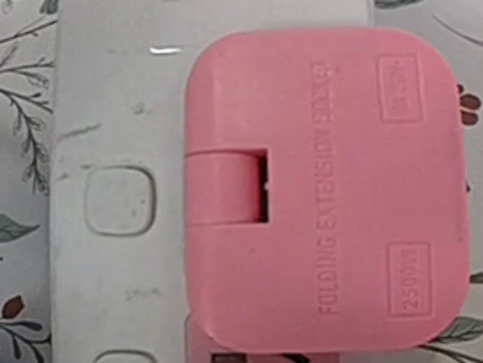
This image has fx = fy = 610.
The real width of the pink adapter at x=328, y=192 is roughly 5.3 cm.
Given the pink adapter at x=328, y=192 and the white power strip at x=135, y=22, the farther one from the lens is the white power strip.
